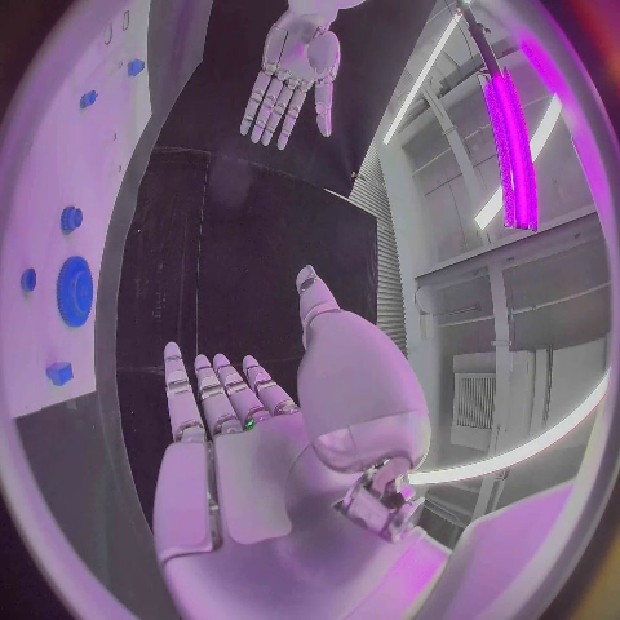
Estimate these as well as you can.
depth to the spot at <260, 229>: 0.81 metres.
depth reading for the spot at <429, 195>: 2.04 metres.
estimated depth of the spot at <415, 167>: 2.01 metres.
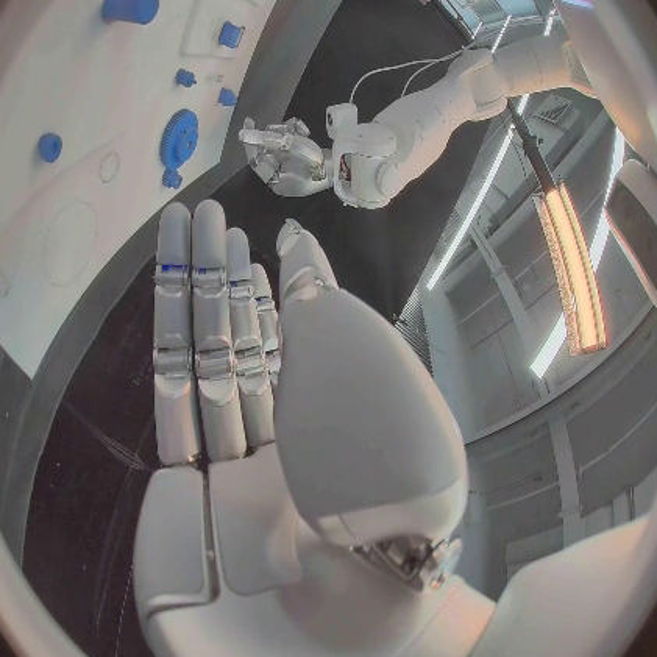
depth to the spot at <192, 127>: 0.16 metres.
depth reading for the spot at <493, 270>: 1.98 metres.
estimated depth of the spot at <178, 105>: 0.14 metres.
